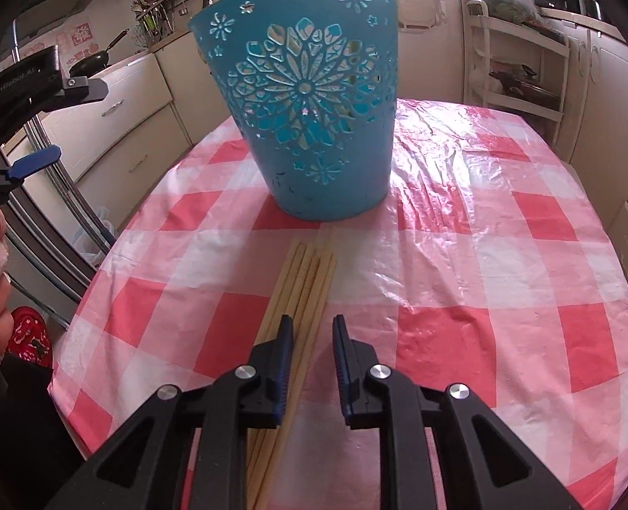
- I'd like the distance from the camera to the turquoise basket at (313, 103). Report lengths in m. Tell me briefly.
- Close to 0.113 metres.
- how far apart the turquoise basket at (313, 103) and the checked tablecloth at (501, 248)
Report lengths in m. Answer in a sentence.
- I'd say 0.148 metres.
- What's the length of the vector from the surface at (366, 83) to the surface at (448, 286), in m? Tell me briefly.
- Straight line: 0.121 metres.
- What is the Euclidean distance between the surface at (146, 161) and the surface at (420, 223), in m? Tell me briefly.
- Just about 1.374 metres.
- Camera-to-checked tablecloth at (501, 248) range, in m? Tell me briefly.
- Somewhere near 0.140 metres.
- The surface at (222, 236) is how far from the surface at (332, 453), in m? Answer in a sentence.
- It's about 0.172 metres.
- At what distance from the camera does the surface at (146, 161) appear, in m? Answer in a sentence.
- The surface at (146, 161) sits about 1.055 metres away.
